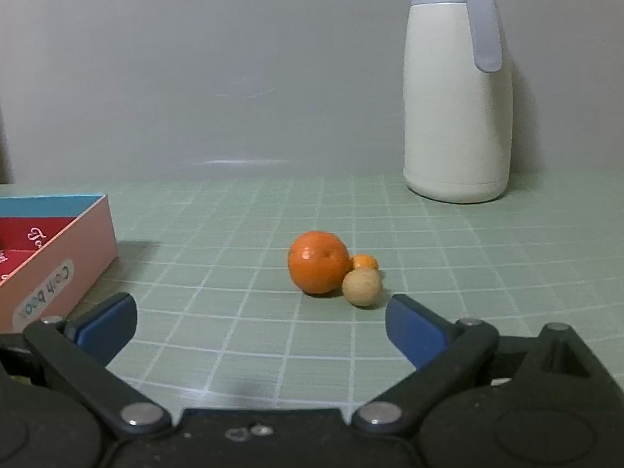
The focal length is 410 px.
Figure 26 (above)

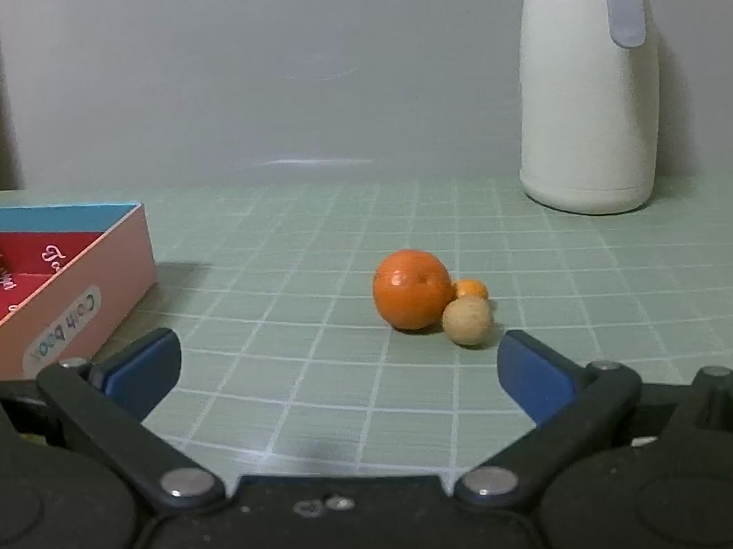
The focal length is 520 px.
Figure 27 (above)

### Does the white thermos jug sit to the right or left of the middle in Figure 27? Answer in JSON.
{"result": "right"}

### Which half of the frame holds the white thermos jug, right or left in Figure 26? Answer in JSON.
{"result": "right"}

